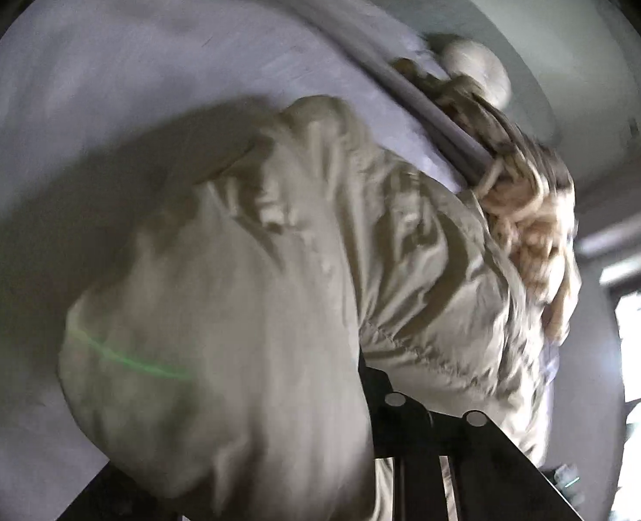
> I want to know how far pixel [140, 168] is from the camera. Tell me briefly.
11.3 cm.
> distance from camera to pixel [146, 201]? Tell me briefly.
Maybe 11.1 cm.
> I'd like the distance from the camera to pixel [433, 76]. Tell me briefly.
It's roughly 38.5 cm from the lens.
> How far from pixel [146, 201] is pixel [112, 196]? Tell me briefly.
My estimate is 2.0 cm.
